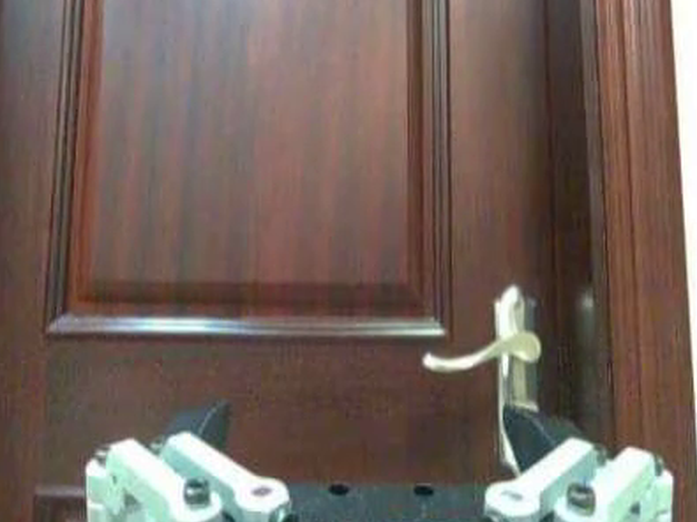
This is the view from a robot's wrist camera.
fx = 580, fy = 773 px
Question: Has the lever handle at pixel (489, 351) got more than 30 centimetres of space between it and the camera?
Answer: yes

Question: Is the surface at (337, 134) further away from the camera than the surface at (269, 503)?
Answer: yes

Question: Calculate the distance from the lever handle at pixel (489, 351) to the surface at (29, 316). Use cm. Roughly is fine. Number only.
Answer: 50

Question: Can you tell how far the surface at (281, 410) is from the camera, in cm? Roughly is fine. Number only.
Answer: 63

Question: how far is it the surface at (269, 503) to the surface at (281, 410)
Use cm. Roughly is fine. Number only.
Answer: 50

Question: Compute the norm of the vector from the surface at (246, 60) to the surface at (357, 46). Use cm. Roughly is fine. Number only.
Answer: 13

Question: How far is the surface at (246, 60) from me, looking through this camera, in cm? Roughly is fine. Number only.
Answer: 67

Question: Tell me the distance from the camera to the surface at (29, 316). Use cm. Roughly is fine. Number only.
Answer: 64

